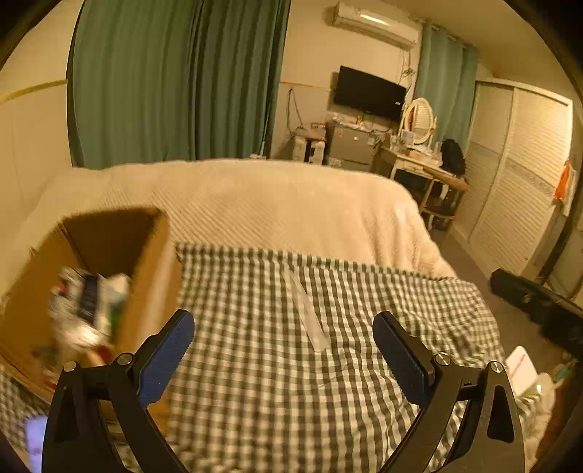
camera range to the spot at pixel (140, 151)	124.9 cm
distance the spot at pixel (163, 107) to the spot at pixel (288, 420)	205.3 cm
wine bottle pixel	no wine bottle in view
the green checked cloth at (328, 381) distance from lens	26.1 cm
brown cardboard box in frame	yes
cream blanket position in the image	(254, 203)
